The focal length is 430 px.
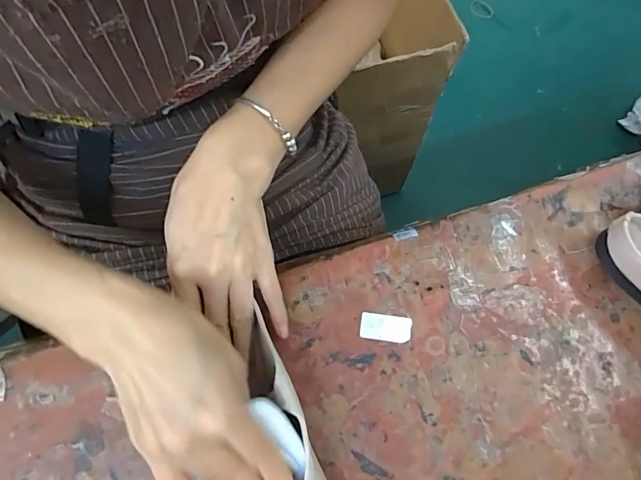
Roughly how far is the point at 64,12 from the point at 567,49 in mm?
1542

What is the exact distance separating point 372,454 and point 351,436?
20 mm

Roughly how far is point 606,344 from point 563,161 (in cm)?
94.0

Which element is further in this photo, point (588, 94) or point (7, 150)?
point (588, 94)

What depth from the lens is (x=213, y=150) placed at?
30.3 centimetres

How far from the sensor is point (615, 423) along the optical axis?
31.3 centimetres

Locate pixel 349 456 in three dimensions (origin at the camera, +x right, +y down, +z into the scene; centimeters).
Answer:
(2.2, 16.2, 30.8)

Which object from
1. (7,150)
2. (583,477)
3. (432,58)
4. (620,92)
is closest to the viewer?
(583,477)

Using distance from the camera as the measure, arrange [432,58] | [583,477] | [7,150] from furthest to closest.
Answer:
[432,58] → [7,150] → [583,477]

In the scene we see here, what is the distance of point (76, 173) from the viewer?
0.357 metres

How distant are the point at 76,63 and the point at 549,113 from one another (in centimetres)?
131.6

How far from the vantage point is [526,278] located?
1.153 feet

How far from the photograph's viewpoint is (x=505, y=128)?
46.14 inches

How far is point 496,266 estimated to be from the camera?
0.353 m

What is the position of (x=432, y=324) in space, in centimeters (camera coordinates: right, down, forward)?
(9.1, 6.9, 33.7)

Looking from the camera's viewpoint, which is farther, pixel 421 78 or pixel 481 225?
pixel 421 78

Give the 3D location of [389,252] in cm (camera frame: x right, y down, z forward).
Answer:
(5.9, 1.1, 35.7)

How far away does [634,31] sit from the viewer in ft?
4.474

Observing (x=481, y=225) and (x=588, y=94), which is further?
(x=588, y=94)

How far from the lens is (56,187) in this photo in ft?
1.225

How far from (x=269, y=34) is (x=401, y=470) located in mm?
316

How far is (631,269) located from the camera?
1.031ft

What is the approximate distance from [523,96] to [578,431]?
1179 mm
